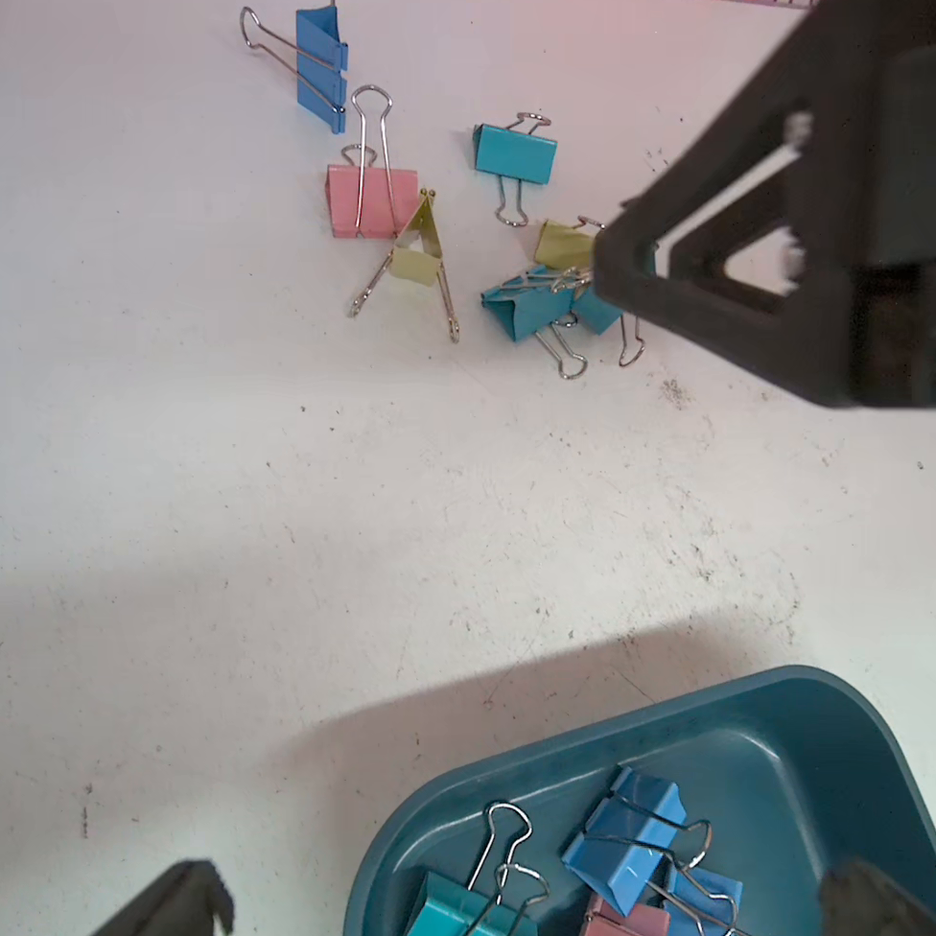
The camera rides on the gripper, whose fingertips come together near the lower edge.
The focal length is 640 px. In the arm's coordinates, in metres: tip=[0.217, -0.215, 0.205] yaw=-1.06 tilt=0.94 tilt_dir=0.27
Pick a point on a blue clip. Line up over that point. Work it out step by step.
Blue clip: at (630, 829)
Where the gripper would land: (388, 876)
Error right in the image ≈ 0.112 m
Error up in the image ≈ 0.015 m
Image right, in the arm's axes = (cos(yaw), sin(yaw)) = (cos(-1.06), sin(-1.06)) = (0.489, -0.872)
Image up, in the arm's axes = (-sin(yaw), cos(yaw)) = (0.872, 0.489)
Move = error right × image right + error up × image up = 0.112 × (0.489, -0.872) + 0.015 × (0.872, 0.489) = (0.068, -0.090) m
Goal = tip + move = (0.217, -0.215) + (0.068, -0.090) = (0.285, -0.305) m
Length of the move = √(0.068² + (-0.090)²) = 0.113 m
Lined up already (within 0.02 m)? 0.113 ≥ 0.02, so no
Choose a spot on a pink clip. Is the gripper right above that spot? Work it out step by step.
Pink clip: at (381, 225)
Where the gripper would land: (388, 876)
Error right in the image ≈ -0.023 m
Error up in the image ≈ 0.319 m
Image right, in the arm's axes = (cos(yaw), sin(yaw)) = (cos(-1.06), sin(-1.06)) = (0.489, -0.872)
Image up, in the arm's axes = (-sin(yaw), cos(yaw)) = (0.872, 0.489)
Move = error right × image right + error up × image up = -0.023 × (0.489, -0.872) + 0.319 × (0.872, 0.489) = (0.267, 0.176) m
Goal = tip + move = (0.217, -0.215) + (0.267, 0.176) = (0.484, -0.039) m
Length of the move = √(0.267² + 0.176²) = 0.320 m
Lined up (within 0.02 m)? 0.320 ≥ 0.02, so no
